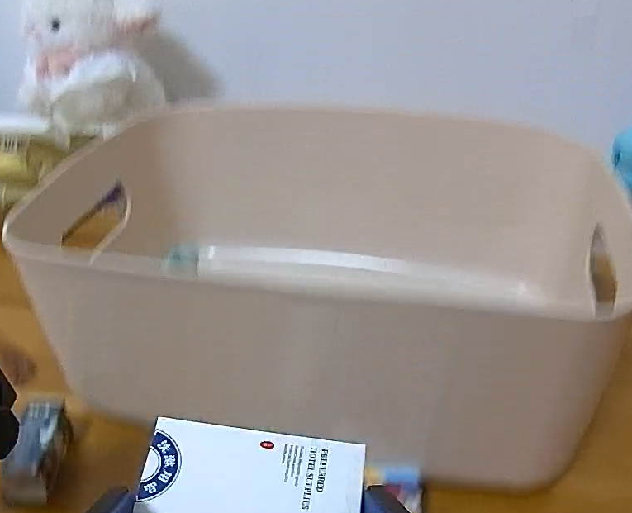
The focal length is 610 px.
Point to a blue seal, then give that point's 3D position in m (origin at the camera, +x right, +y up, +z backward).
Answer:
(630, 156), at (0.307, 0.107, -0.544)

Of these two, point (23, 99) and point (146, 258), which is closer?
point (146, 258)

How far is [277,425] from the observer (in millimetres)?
274

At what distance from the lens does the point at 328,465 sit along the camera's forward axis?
0.451ft

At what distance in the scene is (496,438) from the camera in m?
0.248

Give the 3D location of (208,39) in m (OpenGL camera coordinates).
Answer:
(-0.112, 0.243, -0.646)

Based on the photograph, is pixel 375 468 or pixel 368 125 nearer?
pixel 375 468

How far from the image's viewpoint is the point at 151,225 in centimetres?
42.2

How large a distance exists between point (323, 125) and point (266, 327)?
20.5 cm

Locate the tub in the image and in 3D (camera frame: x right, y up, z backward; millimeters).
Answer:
(336, 349), at (8, -36, -235)

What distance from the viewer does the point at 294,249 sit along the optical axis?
45.1cm

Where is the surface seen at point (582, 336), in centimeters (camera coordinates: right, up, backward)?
(9.8, -2.6, -21.0)

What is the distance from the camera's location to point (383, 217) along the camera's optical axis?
424 millimetres

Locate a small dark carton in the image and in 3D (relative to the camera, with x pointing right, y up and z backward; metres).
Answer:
[39,453], at (-0.138, -0.095, -0.274)

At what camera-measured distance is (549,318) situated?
207mm

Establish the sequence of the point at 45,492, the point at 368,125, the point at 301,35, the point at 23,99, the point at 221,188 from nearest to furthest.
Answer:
the point at 45,492 → the point at 368,125 → the point at 221,188 → the point at 23,99 → the point at 301,35

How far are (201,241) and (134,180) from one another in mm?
79

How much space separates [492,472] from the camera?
26.3 centimetres

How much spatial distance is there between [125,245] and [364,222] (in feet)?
0.535

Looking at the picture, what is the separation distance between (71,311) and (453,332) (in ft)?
0.553
